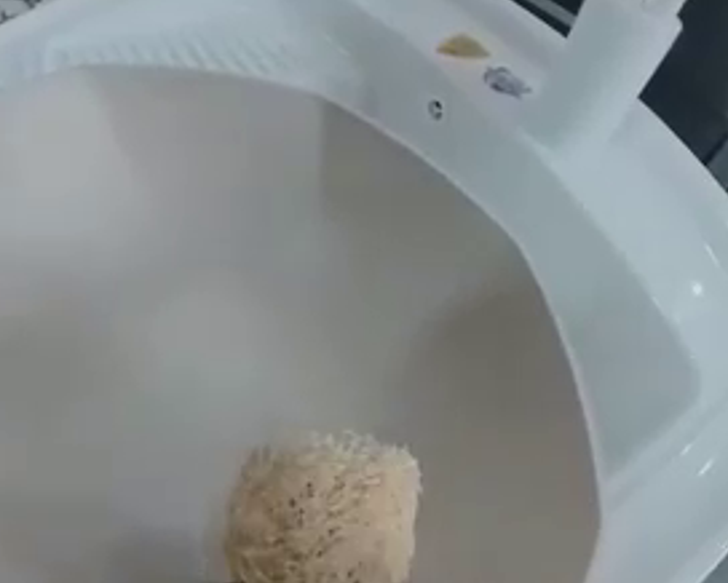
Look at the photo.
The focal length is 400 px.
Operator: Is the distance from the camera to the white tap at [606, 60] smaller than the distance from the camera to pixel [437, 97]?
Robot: Yes.
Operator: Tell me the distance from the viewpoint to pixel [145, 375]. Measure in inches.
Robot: 6.9 inches.
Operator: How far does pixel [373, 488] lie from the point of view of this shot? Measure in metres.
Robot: 0.094 metres.
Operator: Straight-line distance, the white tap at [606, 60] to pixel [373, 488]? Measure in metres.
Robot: 0.272 metres.
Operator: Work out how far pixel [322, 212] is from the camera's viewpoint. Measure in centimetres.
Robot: 21.9 centimetres.
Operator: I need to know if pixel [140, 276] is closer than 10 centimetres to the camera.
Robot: No.
